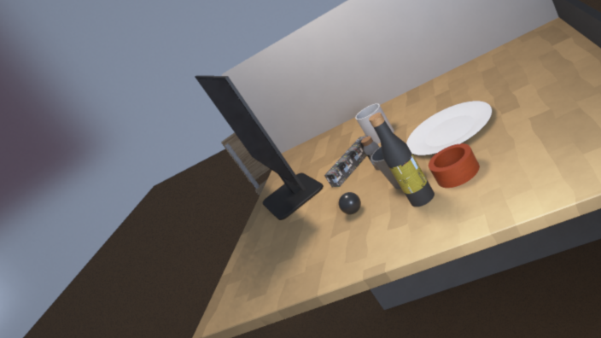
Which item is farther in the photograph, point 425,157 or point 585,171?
point 425,157

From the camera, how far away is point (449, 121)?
132.8 centimetres

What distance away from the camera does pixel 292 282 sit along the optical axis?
1.116 metres

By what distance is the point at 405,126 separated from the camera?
148.3 cm

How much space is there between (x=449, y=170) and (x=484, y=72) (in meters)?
0.596

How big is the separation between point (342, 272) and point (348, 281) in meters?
0.039

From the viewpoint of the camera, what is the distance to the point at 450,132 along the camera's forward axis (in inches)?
50.02

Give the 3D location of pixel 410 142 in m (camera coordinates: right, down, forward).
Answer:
(0.308, -0.073, 1.333)

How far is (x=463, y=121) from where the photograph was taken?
4.194ft

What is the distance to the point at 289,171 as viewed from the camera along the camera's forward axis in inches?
48.11

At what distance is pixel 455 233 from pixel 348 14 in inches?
38.53

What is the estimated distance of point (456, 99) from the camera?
1435 millimetres

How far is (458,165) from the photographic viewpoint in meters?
1.029

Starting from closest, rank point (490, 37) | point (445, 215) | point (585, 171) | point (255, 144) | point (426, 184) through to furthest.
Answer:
point (585, 171) → point (445, 215) → point (426, 184) → point (255, 144) → point (490, 37)

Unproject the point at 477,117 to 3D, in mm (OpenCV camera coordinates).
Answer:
(470, -137, 1246)

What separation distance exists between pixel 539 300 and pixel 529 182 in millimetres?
1124

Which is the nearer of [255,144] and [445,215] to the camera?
[445,215]
